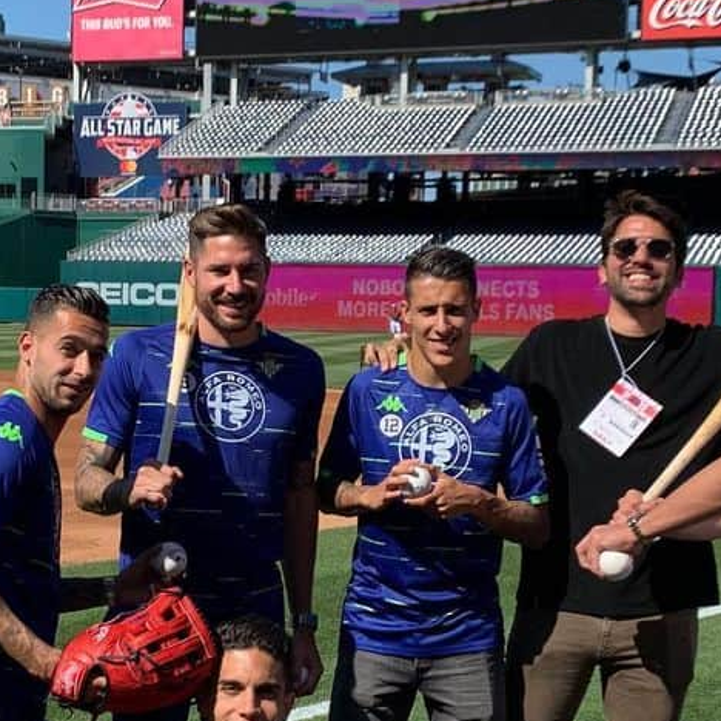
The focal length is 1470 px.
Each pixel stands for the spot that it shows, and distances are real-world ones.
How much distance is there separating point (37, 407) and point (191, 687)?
764 millimetres

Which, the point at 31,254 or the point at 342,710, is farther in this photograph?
the point at 31,254

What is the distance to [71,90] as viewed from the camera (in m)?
70.8

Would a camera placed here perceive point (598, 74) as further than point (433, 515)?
Yes

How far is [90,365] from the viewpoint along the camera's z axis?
349 cm

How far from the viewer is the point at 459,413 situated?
4.25 metres

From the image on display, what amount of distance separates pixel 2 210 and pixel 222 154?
34.6ft

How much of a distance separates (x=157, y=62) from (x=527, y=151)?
541 inches

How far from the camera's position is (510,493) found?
4.24 metres

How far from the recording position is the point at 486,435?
167 inches

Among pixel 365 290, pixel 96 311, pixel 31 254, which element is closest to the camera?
pixel 96 311

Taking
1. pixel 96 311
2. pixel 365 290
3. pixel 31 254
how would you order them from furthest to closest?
1. pixel 31 254
2. pixel 365 290
3. pixel 96 311

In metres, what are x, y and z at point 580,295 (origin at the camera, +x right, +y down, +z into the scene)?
(6.49, -1.93, 44.88)

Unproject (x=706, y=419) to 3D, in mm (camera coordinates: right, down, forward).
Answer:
(966, 169, 4249)

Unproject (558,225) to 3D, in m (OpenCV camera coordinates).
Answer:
(6.96, -4.76, 53.44)

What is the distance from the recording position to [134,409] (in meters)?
4.07

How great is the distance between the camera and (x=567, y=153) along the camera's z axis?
49.8 m

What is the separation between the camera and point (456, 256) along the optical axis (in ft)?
13.9

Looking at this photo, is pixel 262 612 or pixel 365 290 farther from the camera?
pixel 365 290

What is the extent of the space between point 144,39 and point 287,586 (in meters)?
50.6

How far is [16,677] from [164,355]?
1103 mm

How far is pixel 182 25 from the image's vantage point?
52266 mm

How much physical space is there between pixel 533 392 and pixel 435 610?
2.59 ft
